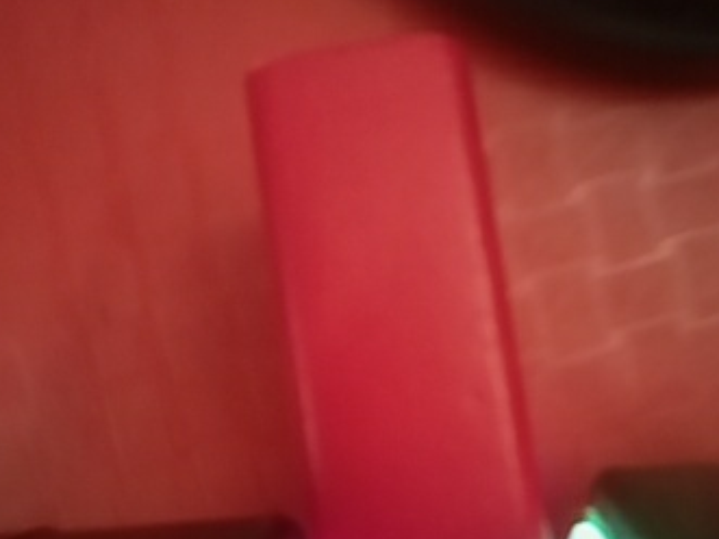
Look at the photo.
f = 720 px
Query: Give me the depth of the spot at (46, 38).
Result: 98 mm
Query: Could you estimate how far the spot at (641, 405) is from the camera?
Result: 83 mm
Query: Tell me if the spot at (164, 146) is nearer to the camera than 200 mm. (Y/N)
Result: Y
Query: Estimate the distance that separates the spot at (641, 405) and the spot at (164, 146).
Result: 68 mm
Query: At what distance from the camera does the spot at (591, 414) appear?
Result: 83 mm
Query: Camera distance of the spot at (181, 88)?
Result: 96 mm
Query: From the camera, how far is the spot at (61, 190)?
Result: 96 mm
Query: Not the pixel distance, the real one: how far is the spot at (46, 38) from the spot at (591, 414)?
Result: 84 mm
